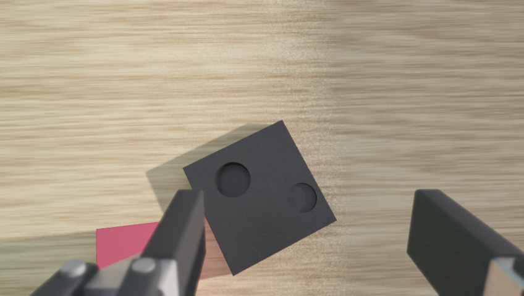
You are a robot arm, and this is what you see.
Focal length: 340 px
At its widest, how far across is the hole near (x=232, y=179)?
Around 0.034 metres.
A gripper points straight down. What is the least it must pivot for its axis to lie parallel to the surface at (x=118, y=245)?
Around 90 degrees.
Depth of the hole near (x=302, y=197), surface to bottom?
Around 0.005 metres.
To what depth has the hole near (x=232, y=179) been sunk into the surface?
Around 0.015 metres.
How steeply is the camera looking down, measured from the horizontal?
Around 77 degrees.
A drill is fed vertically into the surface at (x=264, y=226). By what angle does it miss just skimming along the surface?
Around 90 degrees.
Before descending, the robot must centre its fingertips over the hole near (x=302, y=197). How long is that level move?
Around 0.034 metres.
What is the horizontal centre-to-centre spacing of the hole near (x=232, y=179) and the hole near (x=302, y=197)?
Around 0.067 metres.
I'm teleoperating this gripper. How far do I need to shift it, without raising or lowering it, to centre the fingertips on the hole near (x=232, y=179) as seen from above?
Around 0.056 metres.
